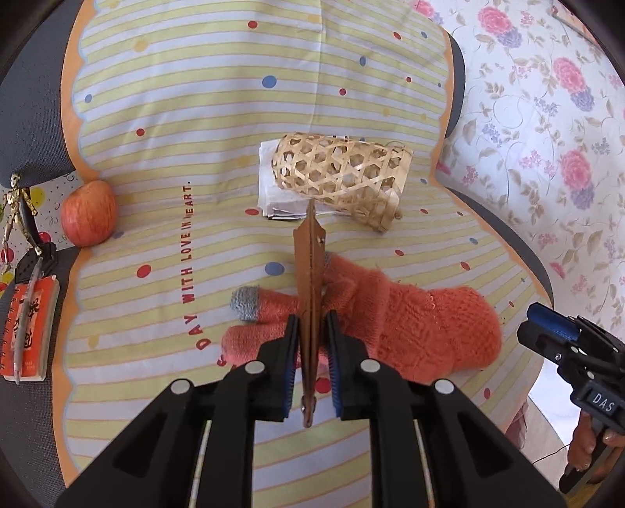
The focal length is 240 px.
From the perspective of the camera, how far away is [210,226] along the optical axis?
8.56 inches

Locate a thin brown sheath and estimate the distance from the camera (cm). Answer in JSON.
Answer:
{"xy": [309, 297], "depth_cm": 10.8}

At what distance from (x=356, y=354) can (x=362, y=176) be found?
16.4 cm

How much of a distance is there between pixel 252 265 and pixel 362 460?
0.514 feet

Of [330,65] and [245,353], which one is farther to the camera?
[330,65]

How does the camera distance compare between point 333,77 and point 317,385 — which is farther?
point 333,77

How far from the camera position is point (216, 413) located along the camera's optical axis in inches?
2.11

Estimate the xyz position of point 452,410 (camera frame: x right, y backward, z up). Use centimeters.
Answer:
(4.2, -5.3, -4.3)

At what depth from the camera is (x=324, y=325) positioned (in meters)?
0.107

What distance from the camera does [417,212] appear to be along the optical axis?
31.9cm

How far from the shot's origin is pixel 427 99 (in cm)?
30.4

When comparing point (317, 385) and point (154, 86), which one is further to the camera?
point (154, 86)

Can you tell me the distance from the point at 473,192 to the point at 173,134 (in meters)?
0.746

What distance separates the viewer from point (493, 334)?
129 millimetres

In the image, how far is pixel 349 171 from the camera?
8.01 inches

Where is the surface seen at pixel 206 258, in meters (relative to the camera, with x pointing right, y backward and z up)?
(-0.087, -0.187, 0.004)

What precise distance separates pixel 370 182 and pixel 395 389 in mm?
176

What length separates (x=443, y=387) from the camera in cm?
6.2
